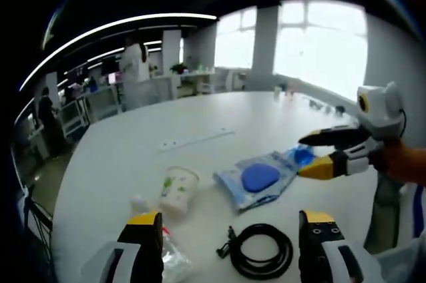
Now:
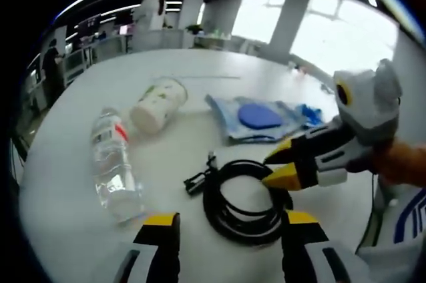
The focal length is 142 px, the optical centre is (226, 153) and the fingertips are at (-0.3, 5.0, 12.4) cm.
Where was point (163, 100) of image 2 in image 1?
[184, 194]
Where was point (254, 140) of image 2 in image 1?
[259, 203]
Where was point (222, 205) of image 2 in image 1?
[245, 261]
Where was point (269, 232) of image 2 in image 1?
[279, 267]
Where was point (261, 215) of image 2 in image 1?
[271, 260]
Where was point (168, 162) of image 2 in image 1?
[200, 238]
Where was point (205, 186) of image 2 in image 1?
[230, 250]
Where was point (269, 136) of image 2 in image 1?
[270, 196]
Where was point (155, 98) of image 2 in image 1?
[177, 194]
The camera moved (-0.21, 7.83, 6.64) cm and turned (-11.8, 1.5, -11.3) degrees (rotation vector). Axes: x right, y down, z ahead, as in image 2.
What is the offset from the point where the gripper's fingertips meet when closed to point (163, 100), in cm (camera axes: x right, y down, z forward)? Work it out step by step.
In image 1: (184, 194)
Lens distortion: too large to triangulate
Depth ≈ 17.6 cm
Right of the camera ≈ -8.8 cm
Down from the camera ≈ -7.4 cm
From the fingertips = (right, down, depth) - fingertips = (-8.8, -7.4, 17.6) - (-0.3, 5.0, 12.4) = (-8.5, -12.4, 5.2) cm
Between the fingers? no
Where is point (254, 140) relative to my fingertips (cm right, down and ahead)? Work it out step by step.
In image 1: (259, 203)
Lens distortion: too large to triangulate
Depth ≈ 23.0 cm
Right of the camera = (x - centre x) * depth / focal length = (254 - 226) * 23.0 / 142 = 4.5 cm
Down from the camera = (y - centre y) * depth / focal length = (140 - 153) * 23.0 / 142 = -2.1 cm
From the fingertips = (right, down, depth) - fingertips = (4.5, -2.1, 23.0) - (-0.3, 5.0, 12.4) = (4.8, -7.1, 10.6) cm
Between the fingers? no
